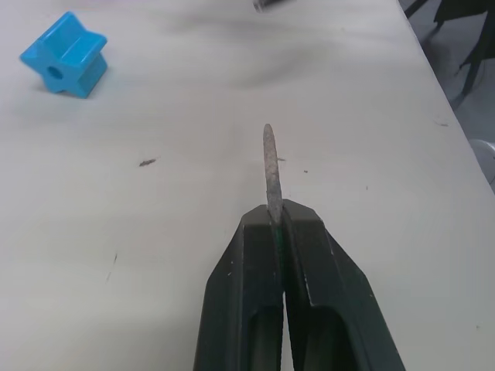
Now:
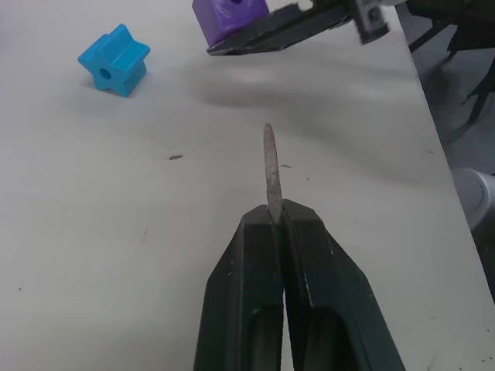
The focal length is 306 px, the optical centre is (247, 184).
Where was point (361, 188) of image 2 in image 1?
[369, 175]
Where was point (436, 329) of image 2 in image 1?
[482, 342]
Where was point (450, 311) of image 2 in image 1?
out of view
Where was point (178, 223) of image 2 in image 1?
[153, 243]
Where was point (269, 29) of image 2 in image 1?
out of view
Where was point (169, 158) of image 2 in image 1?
[140, 163]
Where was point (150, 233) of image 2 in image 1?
[120, 259]
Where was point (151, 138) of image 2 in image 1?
[117, 143]
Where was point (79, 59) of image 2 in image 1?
[22, 57]
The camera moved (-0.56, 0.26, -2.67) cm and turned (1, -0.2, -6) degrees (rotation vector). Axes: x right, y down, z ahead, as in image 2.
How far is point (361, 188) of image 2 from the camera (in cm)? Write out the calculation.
Same point in image 1: (369, 175)
Lens distortion: small
Without the rotation = (369, 175) rotated by (-1, 0.2, 6) degrees = (370, 193)
Shift in x = 370 - 361 = 9 px, too small to triangulate
Estimated depth ≈ 17.0 cm
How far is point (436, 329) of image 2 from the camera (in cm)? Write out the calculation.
Same point in image 1: (482, 342)
Lens distortion: small
Without the rotation = (482, 342) rotated by (-1, 0.2, 6) degrees = (468, 373)
Shift in y = 373 - 329 = 44 px
Pixels from centre = 373 - 184 = 189 px
Depth = (focal length · move down - pixels from centre · move ahead) / shift = (306 · 0.26 - 189 · (-2.67)) / 44 = (79.56 - (-504.63)) / 44 = 584.19 / 44 = 13.3 cm
